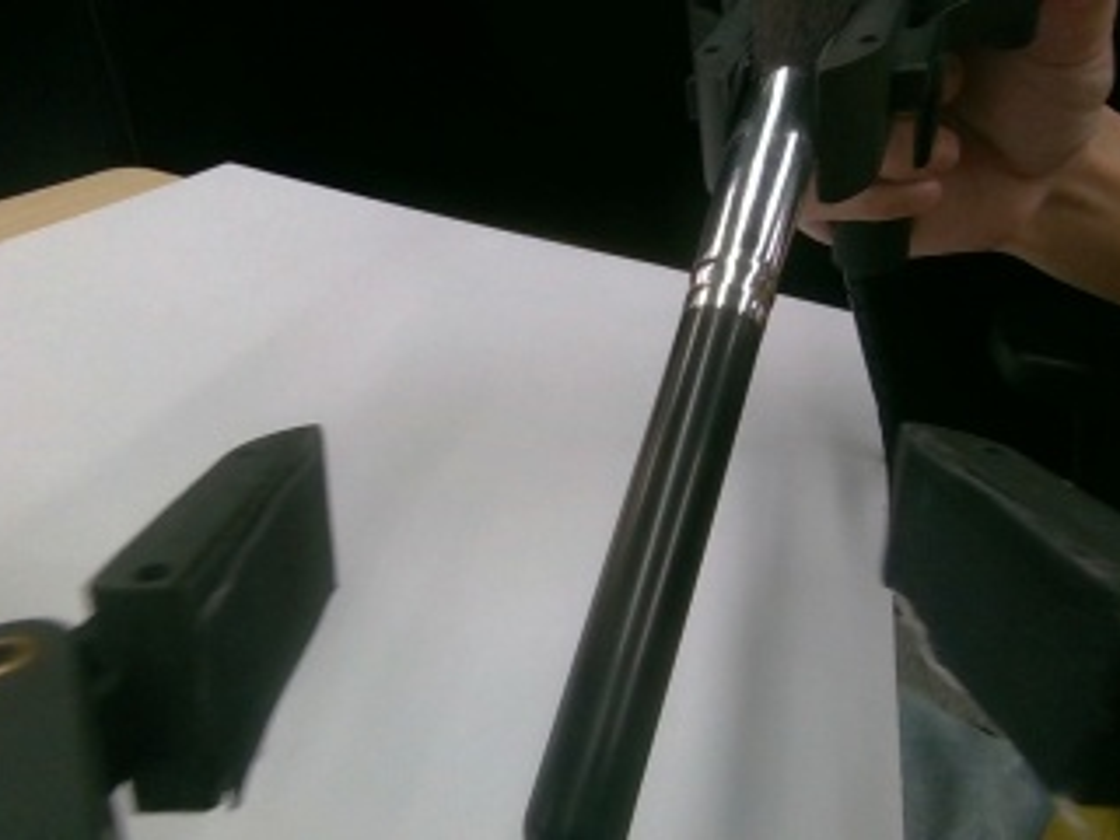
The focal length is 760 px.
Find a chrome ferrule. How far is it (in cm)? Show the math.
Position in the image: (768, 155)
Endpoints: (718, 180), (795, 204)
Size in pixels = sqrt((795 - 718)^2 + (204 - 180)^2) = 81 px
Real size: about 1.2 cm
Distance from the camera = focal length * real size / size in pixels = 760 * 1.2 / 81 = 11.3 cm
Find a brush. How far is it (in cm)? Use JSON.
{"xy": [589, 782], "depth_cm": 6.7}
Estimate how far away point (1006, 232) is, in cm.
23.1
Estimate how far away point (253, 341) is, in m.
0.38
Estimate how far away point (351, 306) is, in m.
0.42
